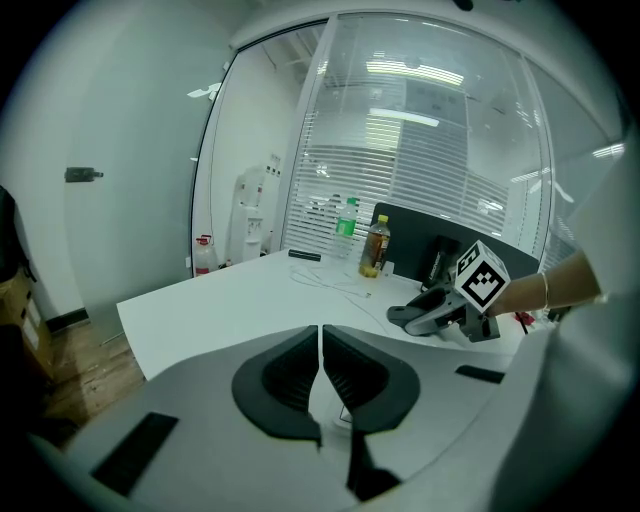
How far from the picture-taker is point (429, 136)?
43.5cm

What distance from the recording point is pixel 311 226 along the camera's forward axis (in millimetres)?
651

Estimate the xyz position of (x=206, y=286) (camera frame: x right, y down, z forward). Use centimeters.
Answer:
(-22.1, 6.5, 25.4)

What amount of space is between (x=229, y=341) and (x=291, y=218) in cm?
58.4

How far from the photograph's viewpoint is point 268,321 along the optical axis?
21.4 centimetres

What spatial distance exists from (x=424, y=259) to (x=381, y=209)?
0.234 meters

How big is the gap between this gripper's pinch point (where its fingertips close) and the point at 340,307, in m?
0.194

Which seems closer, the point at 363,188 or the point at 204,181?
the point at 363,188

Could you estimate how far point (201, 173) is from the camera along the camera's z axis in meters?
1.152

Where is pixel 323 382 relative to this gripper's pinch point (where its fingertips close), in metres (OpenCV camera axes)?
(-0.003, 0.087, 0.024)

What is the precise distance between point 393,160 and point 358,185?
0.573 ft

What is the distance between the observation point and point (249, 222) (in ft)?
5.522

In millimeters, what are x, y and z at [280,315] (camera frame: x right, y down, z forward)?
(-63, 103, 235)

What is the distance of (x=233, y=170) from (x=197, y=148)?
693mm

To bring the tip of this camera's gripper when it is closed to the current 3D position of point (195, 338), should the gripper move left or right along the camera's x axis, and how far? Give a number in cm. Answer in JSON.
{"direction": "left", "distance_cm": 16.4}

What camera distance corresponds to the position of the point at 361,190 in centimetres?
56.1

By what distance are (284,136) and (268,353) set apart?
289.4 cm

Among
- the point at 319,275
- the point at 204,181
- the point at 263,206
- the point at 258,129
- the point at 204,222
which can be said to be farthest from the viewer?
the point at 263,206

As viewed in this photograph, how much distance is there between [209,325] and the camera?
0.173m

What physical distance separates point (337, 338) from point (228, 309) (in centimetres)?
20.7

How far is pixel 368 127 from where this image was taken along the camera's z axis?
0.506 meters

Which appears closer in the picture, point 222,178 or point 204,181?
point 204,181

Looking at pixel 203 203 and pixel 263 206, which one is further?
pixel 263 206

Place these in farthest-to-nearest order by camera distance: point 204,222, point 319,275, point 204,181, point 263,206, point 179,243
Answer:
point 263,206 → point 204,222 → point 204,181 → point 179,243 → point 319,275

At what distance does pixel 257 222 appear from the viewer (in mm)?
1805

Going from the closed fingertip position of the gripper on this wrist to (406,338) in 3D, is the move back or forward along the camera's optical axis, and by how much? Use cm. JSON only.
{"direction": "forward", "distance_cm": 11.2}

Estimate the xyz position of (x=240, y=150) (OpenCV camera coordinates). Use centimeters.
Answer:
(-93.2, -123.0, 147.9)
